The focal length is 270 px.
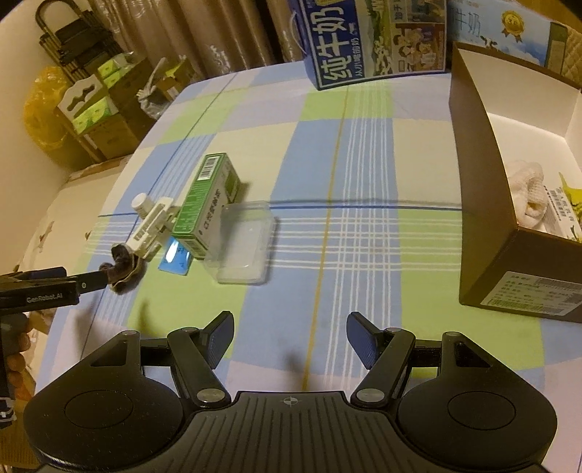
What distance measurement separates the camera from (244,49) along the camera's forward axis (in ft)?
3.974

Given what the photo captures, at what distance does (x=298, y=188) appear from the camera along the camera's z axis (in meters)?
0.319

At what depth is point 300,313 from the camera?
241 mm

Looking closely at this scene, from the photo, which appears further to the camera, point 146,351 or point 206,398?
point 146,351

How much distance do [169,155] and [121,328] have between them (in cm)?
31.0

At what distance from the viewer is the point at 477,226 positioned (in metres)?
0.186

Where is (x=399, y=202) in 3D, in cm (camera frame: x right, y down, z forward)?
(11.9, -5.4, 27.6)

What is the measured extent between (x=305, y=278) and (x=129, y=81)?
1.275 metres

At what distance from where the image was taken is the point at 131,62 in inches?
39.18

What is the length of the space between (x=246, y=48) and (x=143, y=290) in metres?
1.494

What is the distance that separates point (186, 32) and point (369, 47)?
1.444 metres

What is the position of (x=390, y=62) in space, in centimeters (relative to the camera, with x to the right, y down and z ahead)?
(18.5, -34.6, 38.7)

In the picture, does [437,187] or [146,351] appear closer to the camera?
[146,351]

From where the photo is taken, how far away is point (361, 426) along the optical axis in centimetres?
4.7

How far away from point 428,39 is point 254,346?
1.855 feet

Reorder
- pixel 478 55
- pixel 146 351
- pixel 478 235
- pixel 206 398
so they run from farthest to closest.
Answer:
1. pixel 478 55
2. pixel 478 235
3. pixel 146 351
4. pixel 206 398

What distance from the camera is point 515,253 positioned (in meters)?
0.123

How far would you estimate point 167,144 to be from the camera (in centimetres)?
46.4

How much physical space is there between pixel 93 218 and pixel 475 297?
1.228m

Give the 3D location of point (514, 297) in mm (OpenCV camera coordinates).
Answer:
(179, 36, 159)

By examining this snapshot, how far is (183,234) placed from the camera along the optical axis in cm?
25.2

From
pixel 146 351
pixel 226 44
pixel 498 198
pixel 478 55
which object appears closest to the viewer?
pixel 146 351
